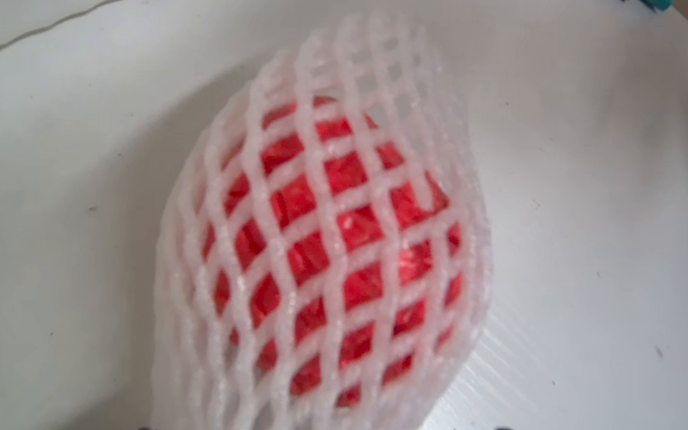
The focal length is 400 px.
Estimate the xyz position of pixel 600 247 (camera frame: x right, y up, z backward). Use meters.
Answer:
(0.136, -0.016, -0.220)

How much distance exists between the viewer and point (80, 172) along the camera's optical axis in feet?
0.406

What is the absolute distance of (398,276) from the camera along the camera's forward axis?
3.69 inches

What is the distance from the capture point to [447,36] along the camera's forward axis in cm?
24.6

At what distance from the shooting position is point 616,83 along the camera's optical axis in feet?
1.032

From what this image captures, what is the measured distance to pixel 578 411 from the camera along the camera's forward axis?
16.7 centimetres

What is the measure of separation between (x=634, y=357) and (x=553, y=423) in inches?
2.62

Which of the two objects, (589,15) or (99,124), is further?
(589,15)

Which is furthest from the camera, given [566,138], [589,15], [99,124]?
[589,15]

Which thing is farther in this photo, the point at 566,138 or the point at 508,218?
the point at 566,138

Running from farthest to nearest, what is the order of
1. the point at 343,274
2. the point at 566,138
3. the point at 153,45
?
the point at 566,138 > the point at 153,45 > the point at 343,274

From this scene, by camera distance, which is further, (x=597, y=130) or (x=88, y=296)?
(x=597, y=130)

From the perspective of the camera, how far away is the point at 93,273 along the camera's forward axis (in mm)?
114

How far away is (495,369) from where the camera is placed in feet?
0.522

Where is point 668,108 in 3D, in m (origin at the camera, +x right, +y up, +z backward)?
(0.258, 0.079, -0.334)

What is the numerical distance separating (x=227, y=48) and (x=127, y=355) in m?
0.119

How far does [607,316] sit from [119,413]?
8.24 inches

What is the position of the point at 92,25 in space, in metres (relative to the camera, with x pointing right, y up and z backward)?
(-0.095, 0.067, -0.147)

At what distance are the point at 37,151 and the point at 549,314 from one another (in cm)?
20.6

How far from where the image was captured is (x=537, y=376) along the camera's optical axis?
0.166m

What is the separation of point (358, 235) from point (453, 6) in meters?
0.224

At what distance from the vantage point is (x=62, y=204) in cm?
11.8

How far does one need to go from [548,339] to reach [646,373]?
0.059m
